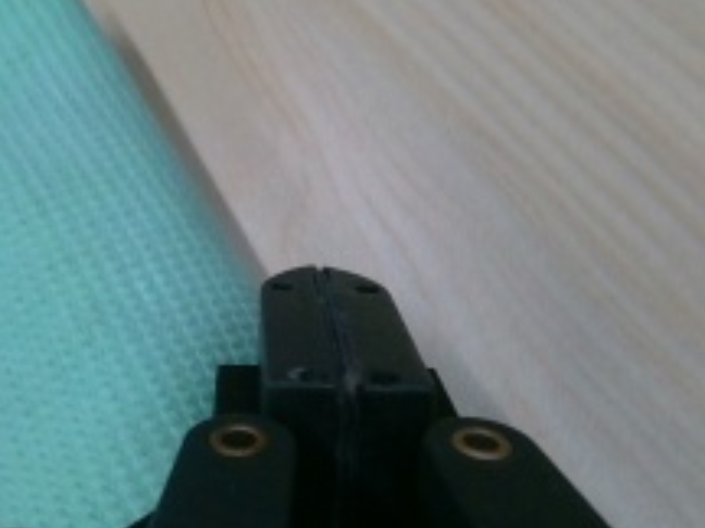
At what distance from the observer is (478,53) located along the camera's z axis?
0.527 feet

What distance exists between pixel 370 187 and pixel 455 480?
0.280 feet

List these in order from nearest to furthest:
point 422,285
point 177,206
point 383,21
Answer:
point 177,206 < point 422,285 < point 383,21

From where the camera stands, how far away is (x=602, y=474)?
0.119 metres

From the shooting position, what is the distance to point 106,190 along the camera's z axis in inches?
4.38

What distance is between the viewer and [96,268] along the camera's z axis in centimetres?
10.0

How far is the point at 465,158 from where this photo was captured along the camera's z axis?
14.7cm

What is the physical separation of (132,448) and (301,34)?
0.109 metres

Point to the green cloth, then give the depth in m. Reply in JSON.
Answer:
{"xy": [31, 246], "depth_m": 0.106}

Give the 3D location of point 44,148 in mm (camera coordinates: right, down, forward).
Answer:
(-54, -20, 118)

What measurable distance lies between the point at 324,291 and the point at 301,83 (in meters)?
0.074

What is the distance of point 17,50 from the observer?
0.135m

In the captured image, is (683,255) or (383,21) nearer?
(683,255)

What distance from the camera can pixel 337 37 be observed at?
162 millimetres

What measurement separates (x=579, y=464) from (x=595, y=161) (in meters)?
0.060

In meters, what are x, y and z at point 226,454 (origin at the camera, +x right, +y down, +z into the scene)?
(-0.012, 0.018, 0.066)

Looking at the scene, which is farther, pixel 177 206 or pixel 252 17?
pixel 252 17

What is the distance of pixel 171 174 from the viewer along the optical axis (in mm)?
120
